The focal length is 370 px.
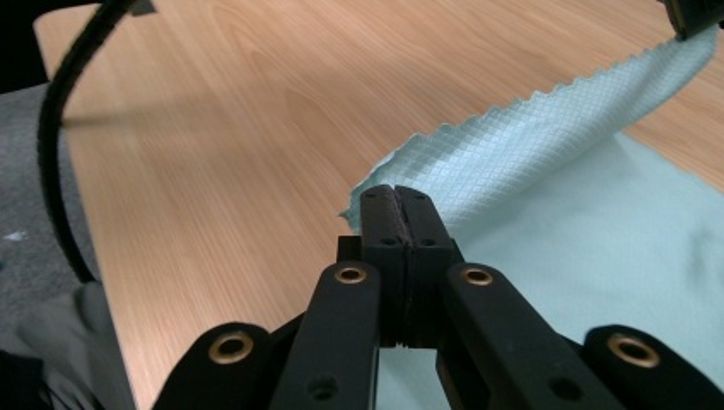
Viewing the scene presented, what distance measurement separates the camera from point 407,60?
30.8 centimetres

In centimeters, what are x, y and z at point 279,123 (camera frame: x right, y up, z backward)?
(-5.5, 5.4, -24.6)

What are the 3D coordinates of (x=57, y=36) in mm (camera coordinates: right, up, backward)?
(-239, 132, -290)

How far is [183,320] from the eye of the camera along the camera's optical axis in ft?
0.529

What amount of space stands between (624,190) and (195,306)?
0.253m

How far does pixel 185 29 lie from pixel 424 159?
0.848 ft

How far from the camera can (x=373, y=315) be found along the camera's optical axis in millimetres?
61

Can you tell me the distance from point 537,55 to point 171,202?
31.9cm

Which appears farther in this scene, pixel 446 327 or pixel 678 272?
pixel 678 272

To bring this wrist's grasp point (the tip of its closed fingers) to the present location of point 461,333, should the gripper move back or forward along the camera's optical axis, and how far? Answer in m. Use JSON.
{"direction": "back", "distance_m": 0.047}

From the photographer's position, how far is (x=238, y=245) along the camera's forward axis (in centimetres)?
18.6

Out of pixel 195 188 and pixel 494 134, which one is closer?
pixel 494 134

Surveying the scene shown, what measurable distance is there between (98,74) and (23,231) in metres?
0.687

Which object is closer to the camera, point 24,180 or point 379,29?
point 379,29

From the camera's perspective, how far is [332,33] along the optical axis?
0.327 metres

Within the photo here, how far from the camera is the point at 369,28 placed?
13.30 inches

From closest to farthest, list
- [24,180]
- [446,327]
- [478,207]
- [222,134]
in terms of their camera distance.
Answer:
[446,327], [478,207], [222,134], [24,180]

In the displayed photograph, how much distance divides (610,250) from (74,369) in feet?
1.016

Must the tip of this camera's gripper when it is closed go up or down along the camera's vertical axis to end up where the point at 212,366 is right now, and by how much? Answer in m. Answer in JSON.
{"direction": "down", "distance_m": 0.017}

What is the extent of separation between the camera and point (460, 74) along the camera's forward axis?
0.301 meters

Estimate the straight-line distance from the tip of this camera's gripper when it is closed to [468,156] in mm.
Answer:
83

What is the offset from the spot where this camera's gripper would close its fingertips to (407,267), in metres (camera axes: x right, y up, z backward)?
(0.001, -0.007, 0.033)

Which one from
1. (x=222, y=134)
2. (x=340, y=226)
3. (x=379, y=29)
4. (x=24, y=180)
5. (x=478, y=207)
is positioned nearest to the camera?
(x=478, y=207)

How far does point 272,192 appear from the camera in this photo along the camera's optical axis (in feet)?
0.687

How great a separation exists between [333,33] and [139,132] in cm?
18.3

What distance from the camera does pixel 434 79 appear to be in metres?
0.293

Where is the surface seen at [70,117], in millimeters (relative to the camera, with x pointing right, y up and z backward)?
(-186, 56, -236)
